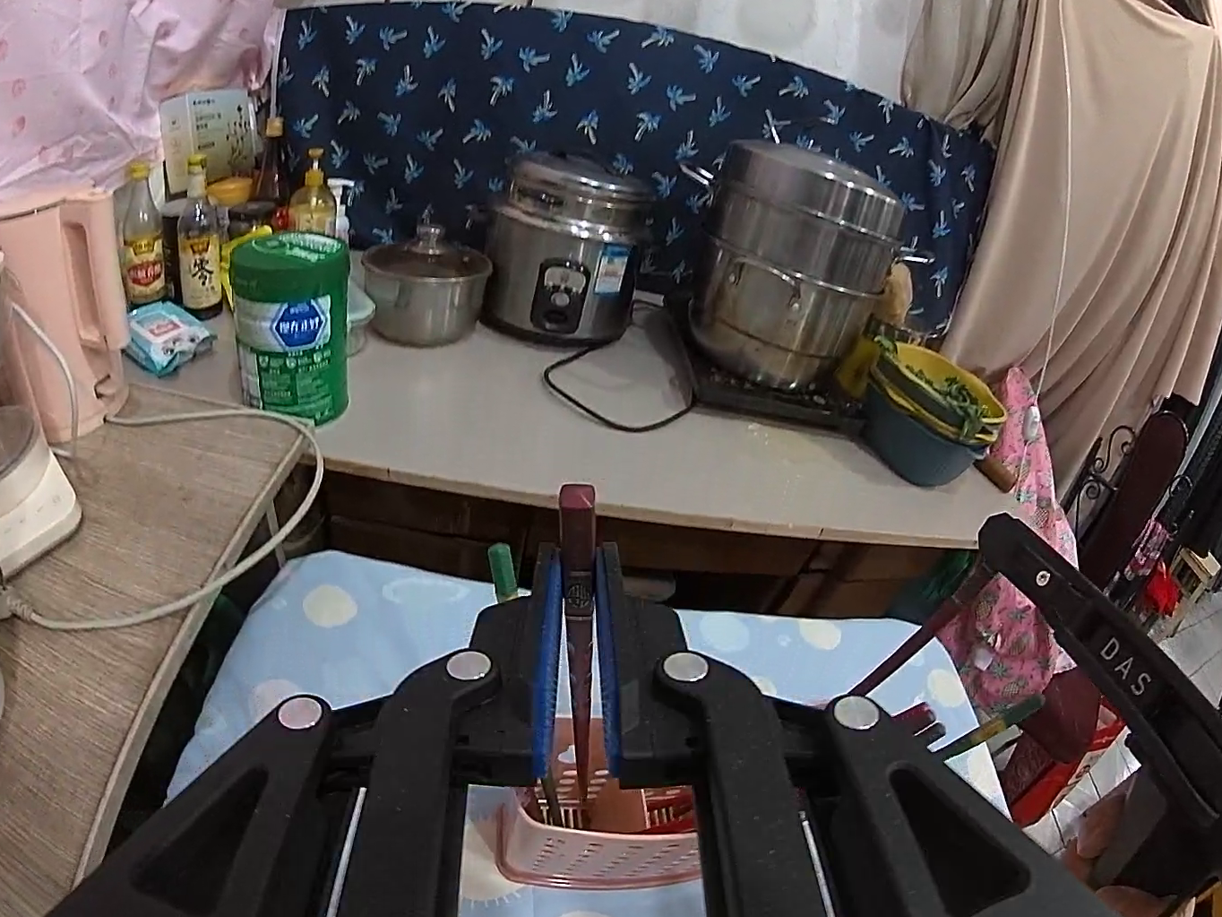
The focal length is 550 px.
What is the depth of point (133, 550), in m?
0.323
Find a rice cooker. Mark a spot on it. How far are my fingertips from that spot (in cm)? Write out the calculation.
Where the fingertips would meet: pixel (576, 558), depth ≈ 13.1 cm
Rice cooker: pixel (568, 231), depth ≈ 72.3 cm
Ahead = object depth - fingertip depth = 72.3 - 13.1 = 59.2 cm
Right of the fingertips ≈ -1.3 cm
Down from the fingertips ≈ -28.4 cm
Straight-line distance = √(ahead² + right² + down²) = √(59.2² + (-1.3)² + (-28.4)²) = 65.7 cm
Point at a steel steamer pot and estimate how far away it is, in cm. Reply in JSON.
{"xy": [802, 236], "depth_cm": 63.3}
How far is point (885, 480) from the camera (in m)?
0.702
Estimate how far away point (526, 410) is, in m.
0.665
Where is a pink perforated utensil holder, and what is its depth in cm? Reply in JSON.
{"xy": [533, 854], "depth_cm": 22.0}
